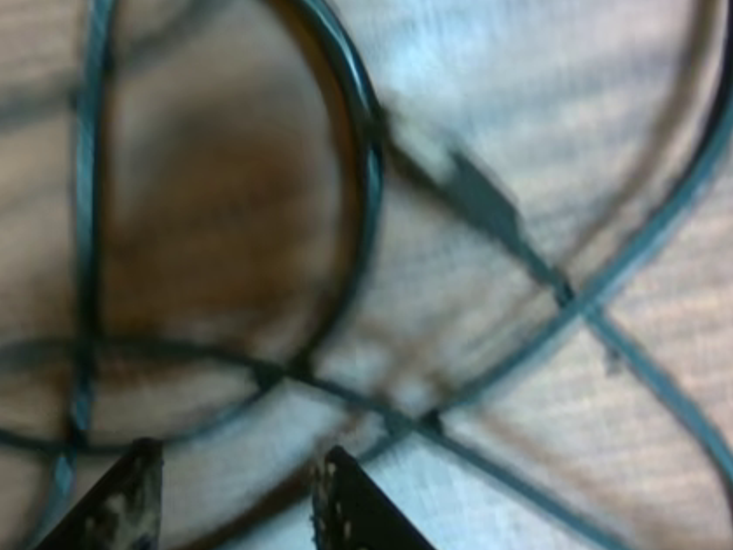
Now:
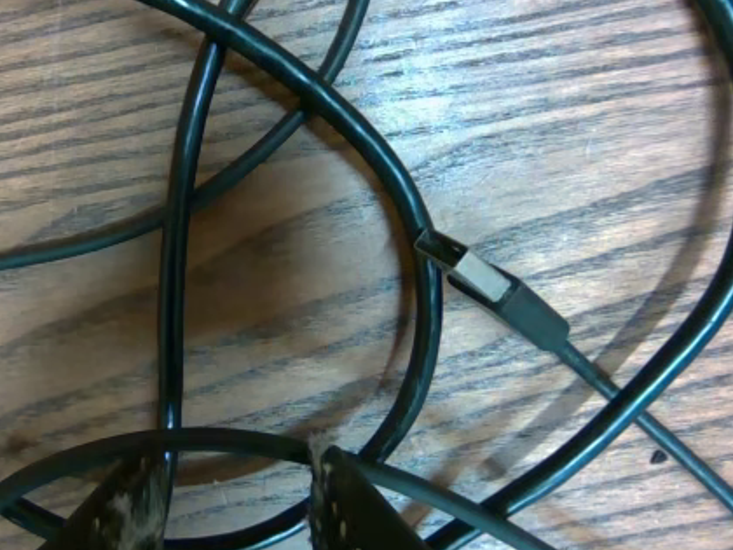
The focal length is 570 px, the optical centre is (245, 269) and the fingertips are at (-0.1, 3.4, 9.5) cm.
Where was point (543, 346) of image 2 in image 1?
[493, 233]
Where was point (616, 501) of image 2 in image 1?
[567, 417]
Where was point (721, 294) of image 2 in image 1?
[691, 181]
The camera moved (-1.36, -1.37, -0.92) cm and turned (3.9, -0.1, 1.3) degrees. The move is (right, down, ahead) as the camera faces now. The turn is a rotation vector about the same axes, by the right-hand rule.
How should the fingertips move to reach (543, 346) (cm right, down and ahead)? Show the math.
Match in image 1: (493, 233)
Lens distortion: small
Corrected for the turn = (493, 233) rotated by (-3.9, 0.1, -1.3) degrees = (493, 266)
Disparity in y = 266 - 346 = -80 px
Pixels from centre = 266 - 269 = -3 px
Depth = (focal length × move down - pixels from centre × move ahead) / disparity = (570 × (-1.37) - (-3) × (-0.92)) / (-80) = (-780.9 - 2.76) / (-80) = -783.66 / (-80) = 9.8 cm
Right of the camera = (x - centre x) × depth / focal length = (543 - 245) × 9.8 / 570 = 5.1 cm
Down from the camera = (y - centre y) × depth / focal length = (346 - 269) × 9.8 / 570 = 1.3 cm
Offset = (right, down, depth) - fingertips = (5.1, 1.3, 9.8) - (-0.1, 3.4, 9.5) = (5.2, -2.1, 0.3) cm
Is that point where the fingertips would close? no
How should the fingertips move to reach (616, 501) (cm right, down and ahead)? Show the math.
Match in image 1: (567, 417)
Lens distortion: small
Corrected for the turn = (567, 417) rotated by (-3.9, 0.1, -1.3) degrees = (579, 452)
Disparity in y = 452 - 501 = -49 px
Pixels from centre = 452 - 269 = 183 px
Depth = (focal length × move down - pixels from centre × move ahead) / disparity = (570 × (-1.37) - 183 × (-0.92)) / (-49) = (-780.9 - (-168.36)) / (-49) = -612.54 / (-49) = 12.5 cm
Right of the camera ≈ 8.3 cm
Down from the camera ≈ 5.2 cm
Offset = (right, down, depth) - fingertips = (8.3, 5.2, 12.5) - (-0.1, 3.4, 9.5) = (8.4, 1.8, 3.0) cm
Is that point where the fingertips would close? no
